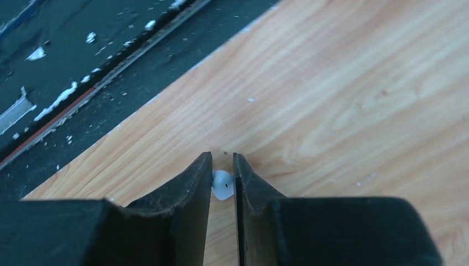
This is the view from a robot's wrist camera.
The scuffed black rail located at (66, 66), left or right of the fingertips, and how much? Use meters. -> 0.110 m to the left, roughly.
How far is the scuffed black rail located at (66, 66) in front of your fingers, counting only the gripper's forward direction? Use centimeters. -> Looks like 5.8 cm.
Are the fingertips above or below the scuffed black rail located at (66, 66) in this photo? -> In the photo, the fingertips are below the scuffed black rail located at (66, 66).
